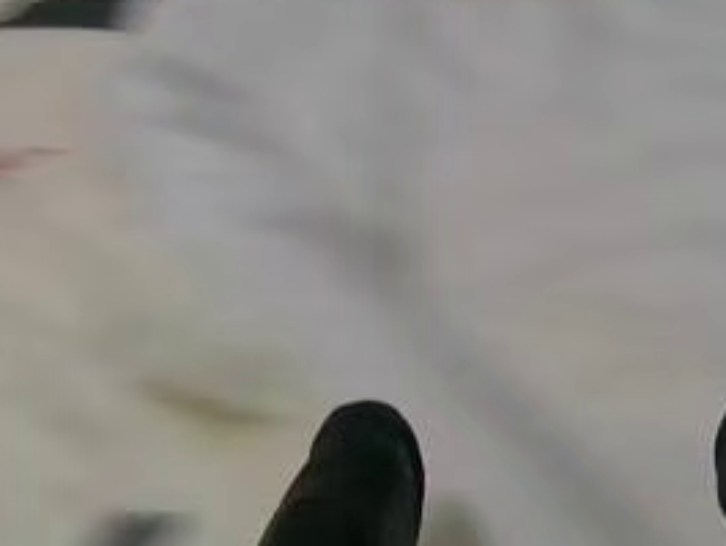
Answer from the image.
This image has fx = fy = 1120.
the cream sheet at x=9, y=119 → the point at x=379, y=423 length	16.7 in.
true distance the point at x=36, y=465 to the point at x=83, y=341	2.0 in.
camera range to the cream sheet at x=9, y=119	19.5 in.
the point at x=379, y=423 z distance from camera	4.2 in.
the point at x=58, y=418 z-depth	13.0 in.
